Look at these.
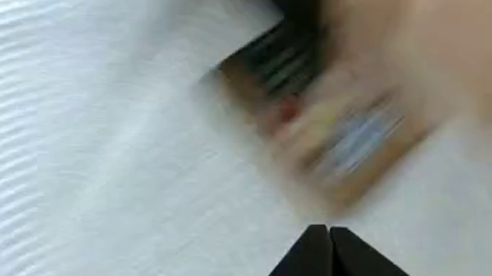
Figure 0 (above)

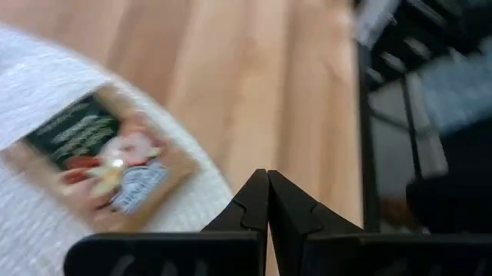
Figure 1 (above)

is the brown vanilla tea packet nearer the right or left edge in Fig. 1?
left
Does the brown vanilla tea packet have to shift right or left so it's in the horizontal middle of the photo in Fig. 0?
left
